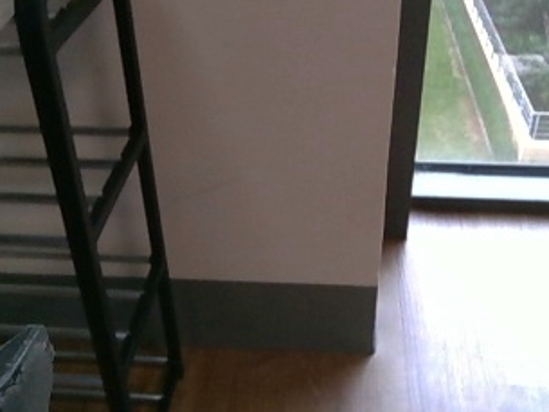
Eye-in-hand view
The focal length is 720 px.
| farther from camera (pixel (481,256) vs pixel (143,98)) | Pixel (481,256). |
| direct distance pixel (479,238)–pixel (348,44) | 57.9 cm. |
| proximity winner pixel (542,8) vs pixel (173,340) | Pixel (173,340). |
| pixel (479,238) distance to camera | 112.2 cm. |
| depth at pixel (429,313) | 98.7 cm. |
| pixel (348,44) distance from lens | 64.1 cm. |
